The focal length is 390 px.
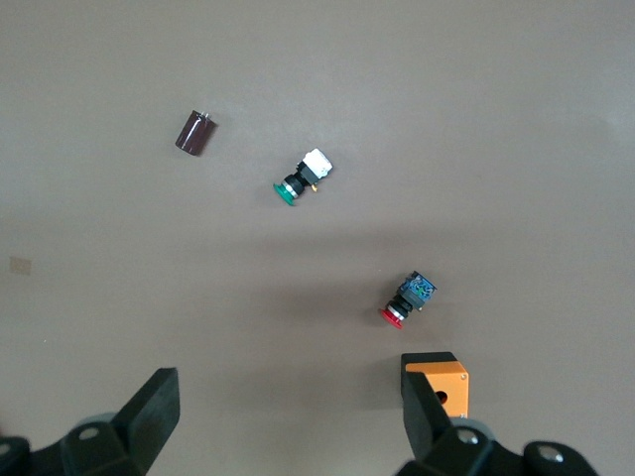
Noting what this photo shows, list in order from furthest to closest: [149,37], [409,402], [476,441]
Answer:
[149,37], [409,402], [476,441]

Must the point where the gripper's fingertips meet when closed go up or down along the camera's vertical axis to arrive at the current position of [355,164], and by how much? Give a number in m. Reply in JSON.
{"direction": "up", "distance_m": 0.162}

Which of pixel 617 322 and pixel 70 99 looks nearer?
pixel 70 99

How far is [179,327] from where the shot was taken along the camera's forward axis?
1.838ft

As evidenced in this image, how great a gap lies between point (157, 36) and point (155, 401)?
510 mm

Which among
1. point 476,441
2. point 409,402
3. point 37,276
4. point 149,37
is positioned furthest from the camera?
point 37,276

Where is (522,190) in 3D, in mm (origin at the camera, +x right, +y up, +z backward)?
(281, 68, -531)

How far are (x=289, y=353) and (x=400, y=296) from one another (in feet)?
0.604

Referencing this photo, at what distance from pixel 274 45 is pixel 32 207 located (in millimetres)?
402

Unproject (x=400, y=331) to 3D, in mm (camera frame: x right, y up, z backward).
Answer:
(118, -136, -564)

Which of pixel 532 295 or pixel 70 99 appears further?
pixel 532 295

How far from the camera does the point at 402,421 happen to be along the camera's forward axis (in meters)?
0.588

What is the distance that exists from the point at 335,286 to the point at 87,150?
388 millimetres

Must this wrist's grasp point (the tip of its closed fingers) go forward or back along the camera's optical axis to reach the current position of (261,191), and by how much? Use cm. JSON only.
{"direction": "forward", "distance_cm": 36.5}

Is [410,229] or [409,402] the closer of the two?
[409,402]

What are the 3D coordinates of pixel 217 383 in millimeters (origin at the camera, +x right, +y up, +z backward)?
(-154, -216, -575)

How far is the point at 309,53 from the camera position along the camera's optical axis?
0.499 meters

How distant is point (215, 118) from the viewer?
0.512 meters

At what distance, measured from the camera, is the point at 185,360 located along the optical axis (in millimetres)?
569

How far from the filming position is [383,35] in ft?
1.628

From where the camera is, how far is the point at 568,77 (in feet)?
1.663

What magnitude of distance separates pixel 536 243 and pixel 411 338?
225 millimetres

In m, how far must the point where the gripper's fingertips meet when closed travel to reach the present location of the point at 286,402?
0.459

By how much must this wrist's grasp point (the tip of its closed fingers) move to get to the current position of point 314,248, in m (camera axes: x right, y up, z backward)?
(0.002, 0.047, -0.378)

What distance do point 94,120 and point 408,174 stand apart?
0.429 meters

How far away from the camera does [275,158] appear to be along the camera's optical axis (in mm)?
521

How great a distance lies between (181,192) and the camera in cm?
52.8
